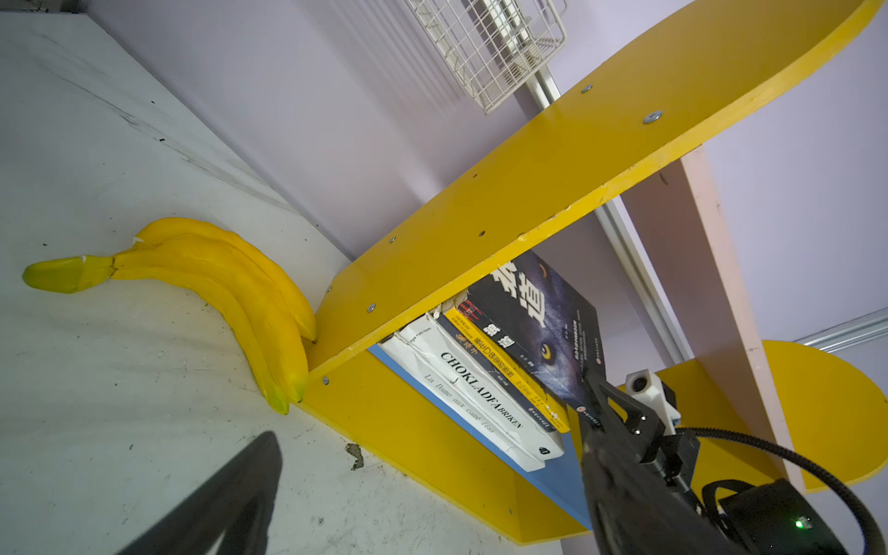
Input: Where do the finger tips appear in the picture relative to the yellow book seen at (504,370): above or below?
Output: below
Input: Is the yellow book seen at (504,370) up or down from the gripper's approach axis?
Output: down
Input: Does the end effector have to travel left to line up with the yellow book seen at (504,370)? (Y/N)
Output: N
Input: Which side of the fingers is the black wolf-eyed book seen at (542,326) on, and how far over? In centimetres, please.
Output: 10.5 cm to the right
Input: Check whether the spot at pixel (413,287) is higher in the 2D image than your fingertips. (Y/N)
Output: Y
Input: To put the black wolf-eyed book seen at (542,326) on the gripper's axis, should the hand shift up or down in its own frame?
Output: down
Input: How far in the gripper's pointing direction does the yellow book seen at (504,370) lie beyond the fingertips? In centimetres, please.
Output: approx. 15.6 cm
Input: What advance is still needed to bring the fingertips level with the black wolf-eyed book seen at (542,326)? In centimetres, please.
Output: approx. 19.2 cm
